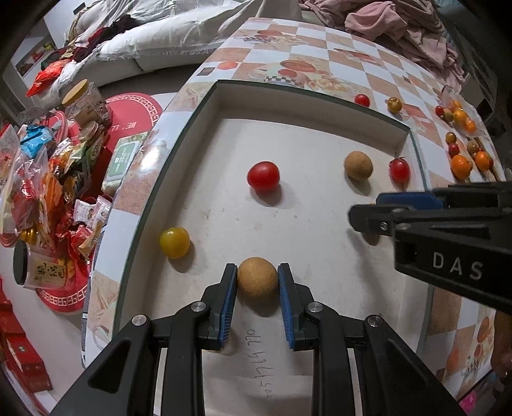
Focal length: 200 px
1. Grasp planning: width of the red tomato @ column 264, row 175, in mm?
I'd say 23 millimeters.
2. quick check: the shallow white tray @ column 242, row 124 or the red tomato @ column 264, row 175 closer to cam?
The red tomato is closer.
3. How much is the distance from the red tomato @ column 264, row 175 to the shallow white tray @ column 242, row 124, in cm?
Approximately 7.8 centimeters.
